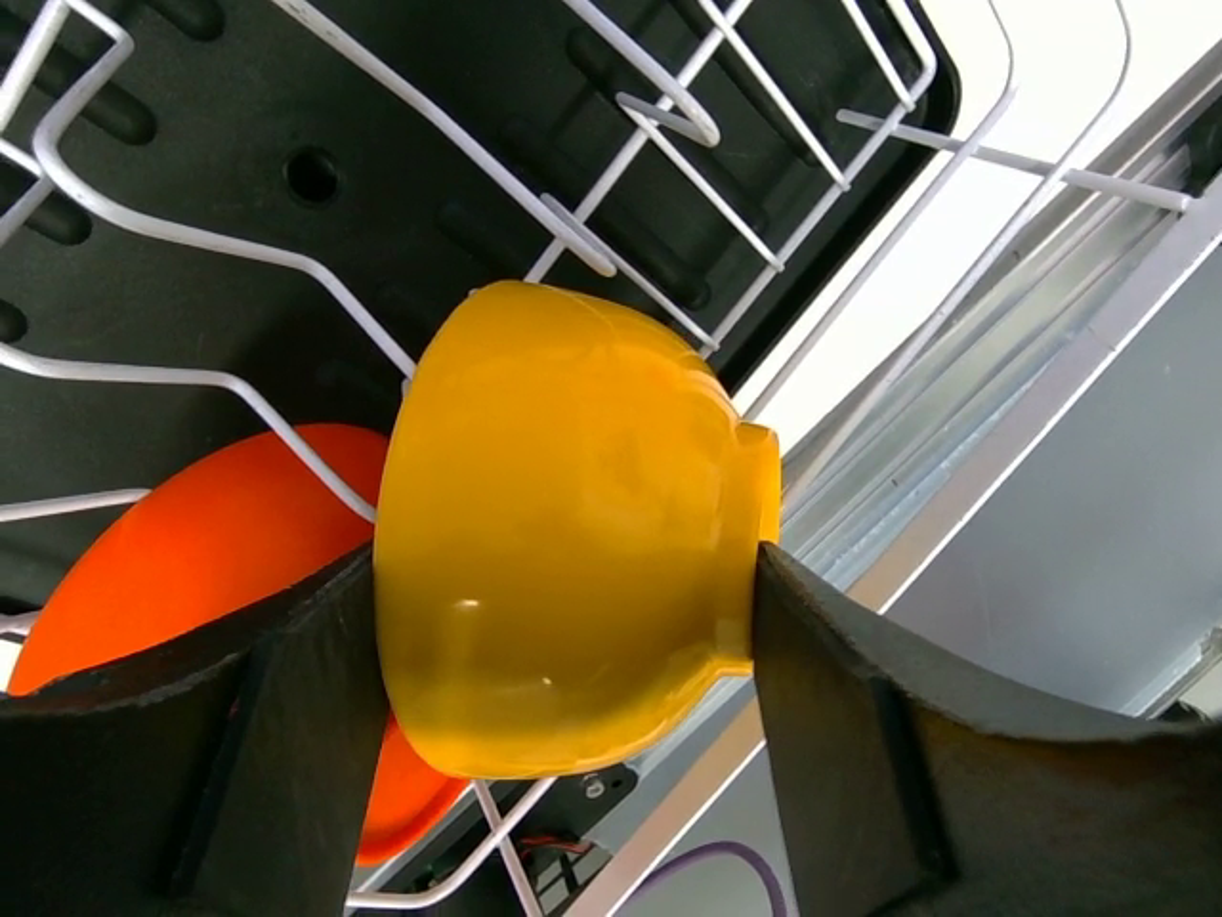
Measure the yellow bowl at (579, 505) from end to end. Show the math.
Physical size ≈ 8.6 cm
Edges: (523, 775), (622, 308)
Size in the image = sqrt((622 - 523)^2 + (775 - 308)^2) = 477 px
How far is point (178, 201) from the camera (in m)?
0.19
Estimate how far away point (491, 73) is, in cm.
20.3
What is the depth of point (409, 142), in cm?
20.4
